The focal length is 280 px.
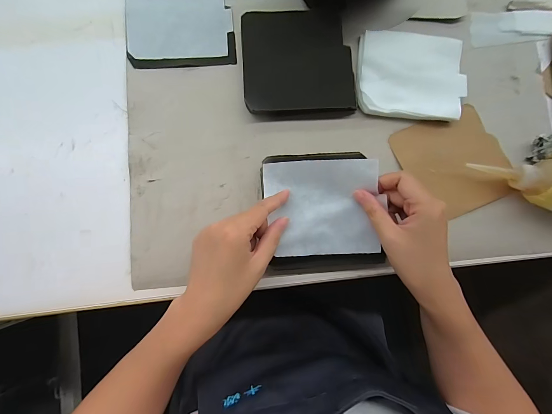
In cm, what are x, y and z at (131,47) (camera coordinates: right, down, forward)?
(-18.2, -20.1, 35.8)

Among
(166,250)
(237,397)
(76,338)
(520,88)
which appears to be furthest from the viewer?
(76,338)

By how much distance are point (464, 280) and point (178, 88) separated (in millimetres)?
728

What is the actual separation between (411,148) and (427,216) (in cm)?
13.6

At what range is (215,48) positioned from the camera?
0.37 metres

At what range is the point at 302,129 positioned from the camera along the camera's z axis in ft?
1.18

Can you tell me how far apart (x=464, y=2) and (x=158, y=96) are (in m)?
0.42

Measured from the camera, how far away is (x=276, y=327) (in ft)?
1.46

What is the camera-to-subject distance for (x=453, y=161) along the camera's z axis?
0.36m

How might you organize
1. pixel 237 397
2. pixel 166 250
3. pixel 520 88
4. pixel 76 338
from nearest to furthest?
pixel 237 397
pixel 166 250
pixel 520 88
pixel 76 338

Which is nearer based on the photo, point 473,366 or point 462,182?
point 473,366

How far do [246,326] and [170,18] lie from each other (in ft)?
1.48

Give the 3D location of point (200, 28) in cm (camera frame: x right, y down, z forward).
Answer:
(-9.8, -23.1, 36.7)

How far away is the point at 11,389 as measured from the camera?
2.405 feet

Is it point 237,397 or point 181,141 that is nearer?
point 237,397

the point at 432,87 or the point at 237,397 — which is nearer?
the point at 237,397

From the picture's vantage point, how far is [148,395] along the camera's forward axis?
28.1cm

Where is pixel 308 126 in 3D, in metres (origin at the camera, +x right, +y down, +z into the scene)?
(0.041, -0.102, 0.360)

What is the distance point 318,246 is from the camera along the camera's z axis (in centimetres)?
31.0

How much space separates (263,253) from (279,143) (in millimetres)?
150

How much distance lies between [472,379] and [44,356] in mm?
1022

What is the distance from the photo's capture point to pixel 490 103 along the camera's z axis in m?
0.39

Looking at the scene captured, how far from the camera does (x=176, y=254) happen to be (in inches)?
12.97
